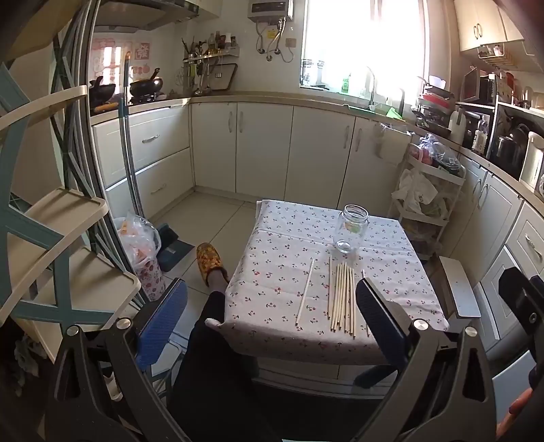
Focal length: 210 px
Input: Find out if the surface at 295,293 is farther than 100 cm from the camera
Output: no
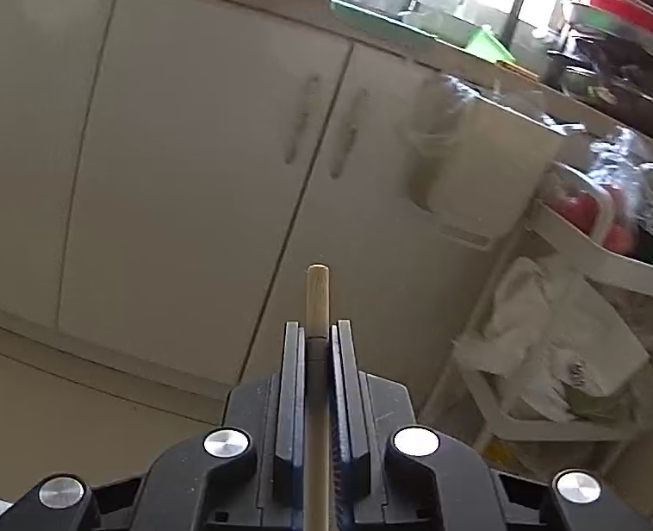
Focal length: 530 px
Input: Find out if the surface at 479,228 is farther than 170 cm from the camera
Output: no
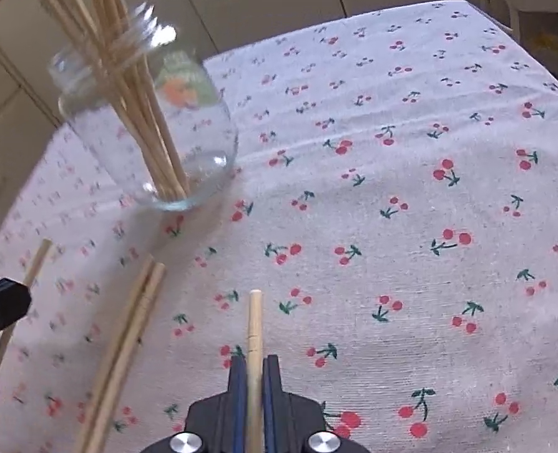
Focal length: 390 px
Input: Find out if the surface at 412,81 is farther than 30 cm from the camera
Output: no
